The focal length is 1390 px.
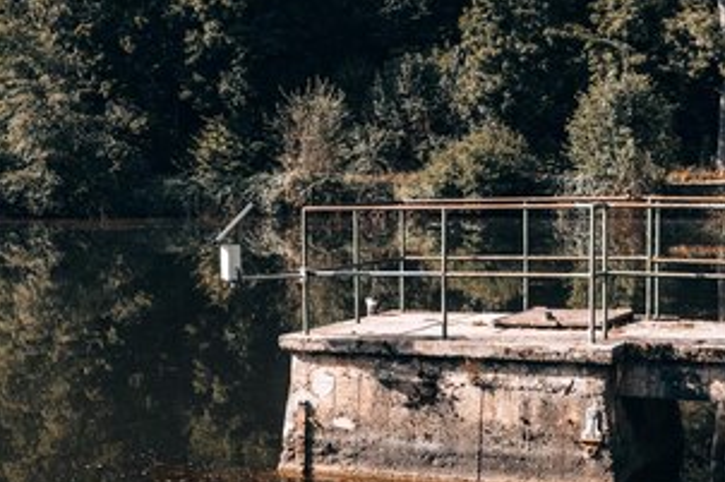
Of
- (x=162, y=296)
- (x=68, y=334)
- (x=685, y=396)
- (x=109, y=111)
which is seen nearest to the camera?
(x=685, y=396)

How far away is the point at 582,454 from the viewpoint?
13.3 metres

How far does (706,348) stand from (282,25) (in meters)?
47.0

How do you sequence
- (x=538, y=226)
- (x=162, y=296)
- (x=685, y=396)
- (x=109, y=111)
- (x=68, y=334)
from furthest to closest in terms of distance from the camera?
(x=109, y=111)
(x=538, y=226)
(x=162, y=296)
(x=68, y=334)
(x=685, y=396)

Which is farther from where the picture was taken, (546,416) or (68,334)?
(68,334)

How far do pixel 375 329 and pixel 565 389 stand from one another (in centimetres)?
252

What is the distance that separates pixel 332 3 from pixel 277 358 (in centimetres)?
3947

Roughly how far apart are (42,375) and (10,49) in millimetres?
35861

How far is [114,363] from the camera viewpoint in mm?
22560

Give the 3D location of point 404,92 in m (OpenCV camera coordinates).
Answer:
(1.65, -5.77, 54.60)

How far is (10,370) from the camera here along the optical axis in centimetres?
2236

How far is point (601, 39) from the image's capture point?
52.3 meters

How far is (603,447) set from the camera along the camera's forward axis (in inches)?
521

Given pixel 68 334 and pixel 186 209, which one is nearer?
pixel 68 334

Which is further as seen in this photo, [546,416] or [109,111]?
[109,111]

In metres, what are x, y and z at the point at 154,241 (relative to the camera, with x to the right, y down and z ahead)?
(-6.63, 0.02, 45.16)

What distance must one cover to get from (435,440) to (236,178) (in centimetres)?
4050

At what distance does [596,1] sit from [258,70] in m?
14.1

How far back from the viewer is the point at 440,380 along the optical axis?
552 inches

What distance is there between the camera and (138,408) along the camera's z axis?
61.8 ft

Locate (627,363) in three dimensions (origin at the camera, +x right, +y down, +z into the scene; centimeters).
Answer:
(262, 121, 1362)

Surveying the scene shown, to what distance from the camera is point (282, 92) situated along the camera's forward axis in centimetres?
5594

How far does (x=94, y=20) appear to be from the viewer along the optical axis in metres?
59.4
